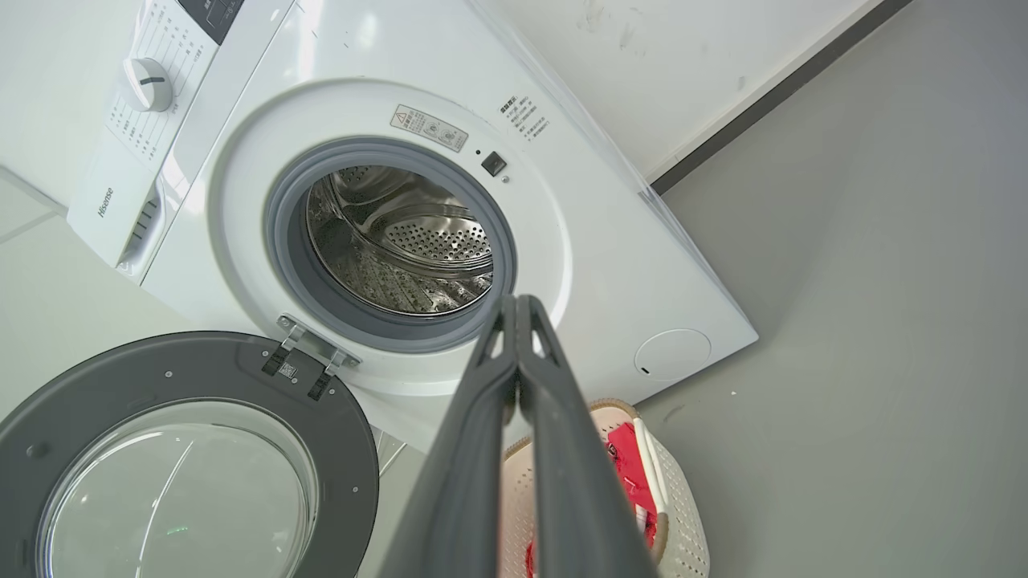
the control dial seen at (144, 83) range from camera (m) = 0.402
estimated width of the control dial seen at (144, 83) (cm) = 5.1
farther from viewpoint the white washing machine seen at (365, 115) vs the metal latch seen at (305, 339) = metal latch
